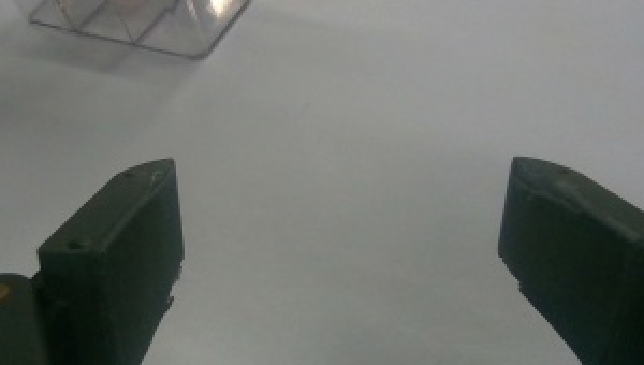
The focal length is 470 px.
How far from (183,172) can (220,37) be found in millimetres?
87

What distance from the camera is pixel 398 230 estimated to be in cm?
17.3

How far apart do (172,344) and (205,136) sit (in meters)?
0.09

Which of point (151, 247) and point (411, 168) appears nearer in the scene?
point (151, 247)

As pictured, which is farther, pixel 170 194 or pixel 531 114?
pixel 531 114

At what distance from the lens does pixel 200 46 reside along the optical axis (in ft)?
0.77

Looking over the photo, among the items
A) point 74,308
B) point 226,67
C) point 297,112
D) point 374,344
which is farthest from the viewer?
point 226,67

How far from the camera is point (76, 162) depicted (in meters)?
0.20

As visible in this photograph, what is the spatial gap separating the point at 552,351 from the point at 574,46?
0.478 ft

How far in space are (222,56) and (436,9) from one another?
0.11 metres

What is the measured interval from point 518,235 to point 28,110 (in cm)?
23.2

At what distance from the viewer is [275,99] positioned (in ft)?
0.71

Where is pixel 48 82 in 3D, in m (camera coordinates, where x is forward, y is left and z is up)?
(0.238, 0.142, 0.052)

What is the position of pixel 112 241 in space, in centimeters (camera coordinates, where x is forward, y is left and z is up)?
(6.9, 3.2, -0.9)

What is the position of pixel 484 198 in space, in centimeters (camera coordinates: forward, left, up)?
(17.8, -6.1, -0.6)

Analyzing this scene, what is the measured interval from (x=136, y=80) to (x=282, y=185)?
0.10m

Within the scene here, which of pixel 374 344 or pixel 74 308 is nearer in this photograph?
pixel 74 308

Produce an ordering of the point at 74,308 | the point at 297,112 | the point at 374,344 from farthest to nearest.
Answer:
the point at 297,112 > the point at 374,344 > the point at 74,308

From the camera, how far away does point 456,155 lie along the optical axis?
19.0 centimetres

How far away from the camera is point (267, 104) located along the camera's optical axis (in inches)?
8.48

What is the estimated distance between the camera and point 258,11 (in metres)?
0.26

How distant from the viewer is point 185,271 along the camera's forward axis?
170 mm

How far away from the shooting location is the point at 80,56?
24.8 centimetres
